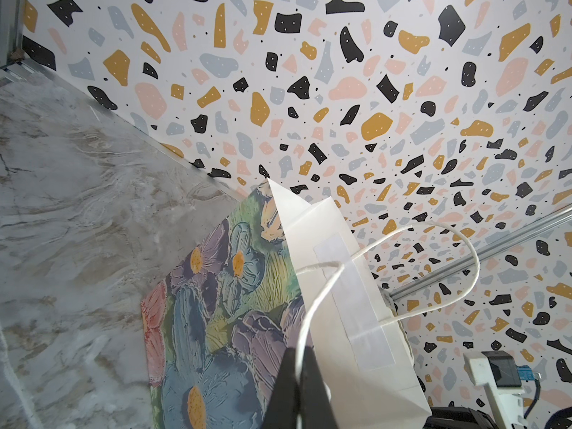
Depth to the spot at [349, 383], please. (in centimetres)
Roughly 22.3 cm.

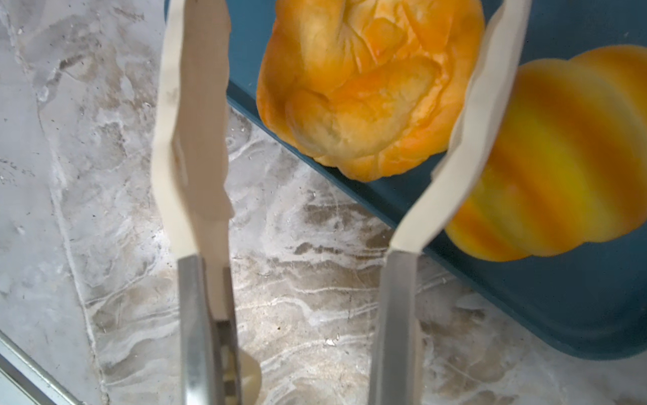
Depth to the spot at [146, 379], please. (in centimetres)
Roughly 18.8 cm.

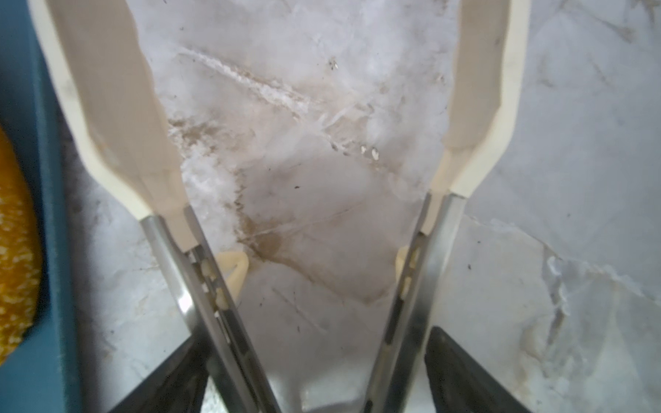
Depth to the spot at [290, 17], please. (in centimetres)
Roughly 12.0 cm.

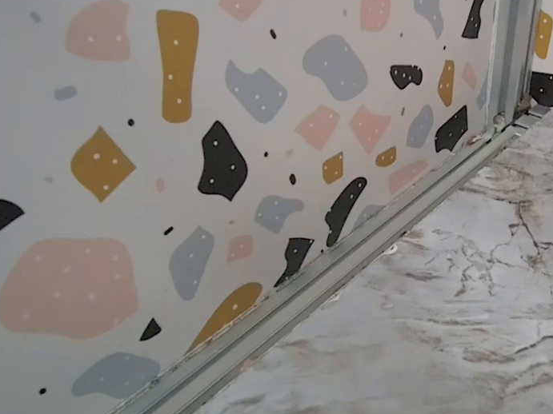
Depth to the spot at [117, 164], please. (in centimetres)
Roughly 29.3 cm.

